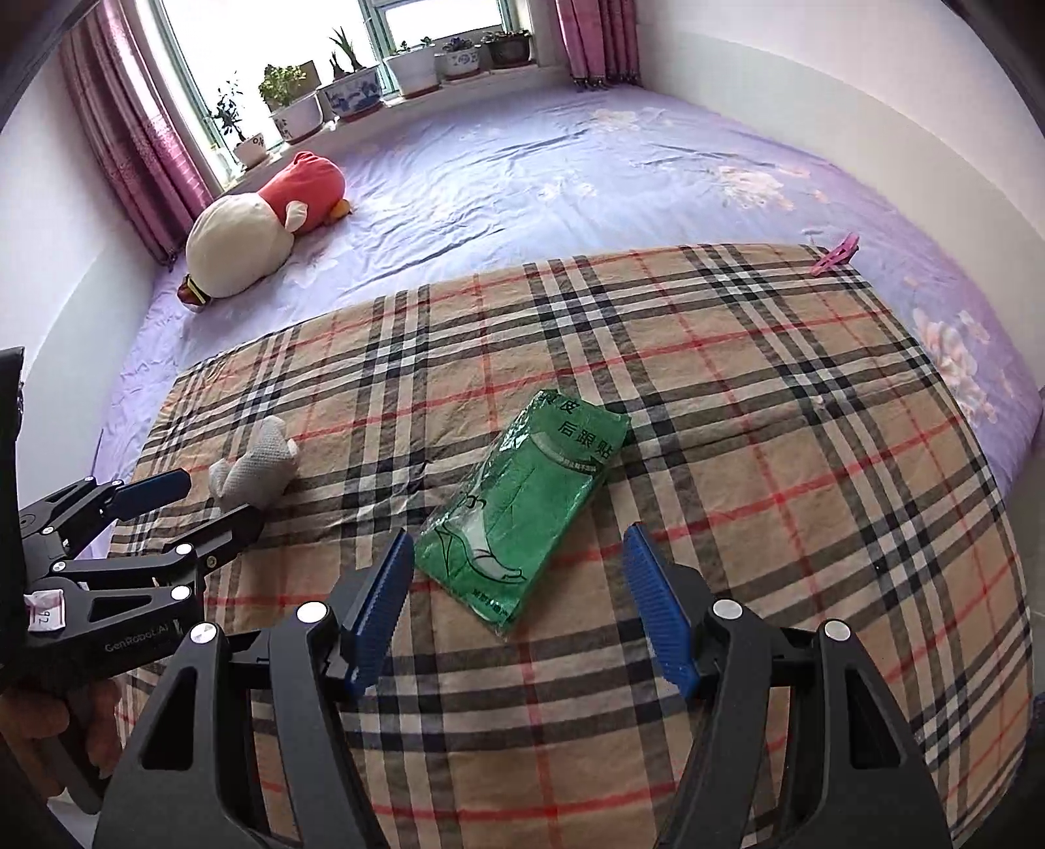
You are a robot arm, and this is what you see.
Prompt: How far does the green packet at (488, 543) extend at its longest? I need it in millimeters. Roughly is fine. Digits only.
Response: 86

Prompt: Out of the green packet at (488, 543) and the plush toy at (241, 237), which is closer in?
Response: green packet

Prompt: dist the green packet at (488, 543) to the blanket at (800, 455)? I need it in millimeters. Roughly is fine. Digits only.
Response: 128

